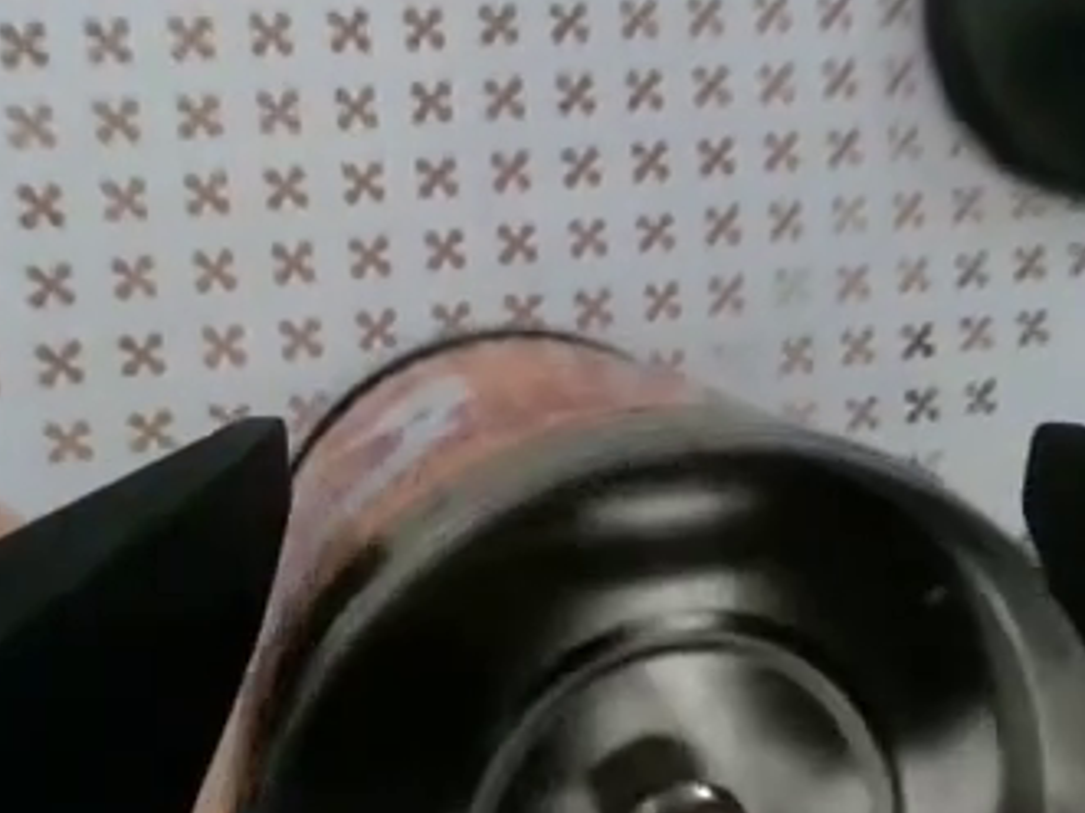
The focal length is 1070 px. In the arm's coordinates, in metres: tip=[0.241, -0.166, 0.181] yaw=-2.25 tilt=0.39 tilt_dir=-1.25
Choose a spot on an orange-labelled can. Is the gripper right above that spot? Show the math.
Orange-labelled can: pixel (676, 637)
Going straight down, the gripper lands at: (675, 466)
Gap right in the picture ≈ -0.007 m
Gap up in the picture ≈ -0.009 m
Picture right, in the arm's axes = (cos(yaw), sin(yaw)) = (cos(-2.25), sin(-2.25)) = (-0.628, -0.778)
Picture up, in the arm's axes = (-sin(yaw), cos(yaw)) = (0.778, -0.628)
Move = gap right × picture right + gap up × picture up = -0.007 × (-0.628, -0.778) + (-0.009) × (0.778, -0.628) = (-0.003, 0.011) m
Goal = tip + move = (0.241, -0.166) + (-0.003, 0.011) = (0.238, -0.155) m
Distance to move = √((-0.003)² + 0.011²) = 0.011 m
Lined up (within 0.02 m)? 0.011 < 0.02, so yes
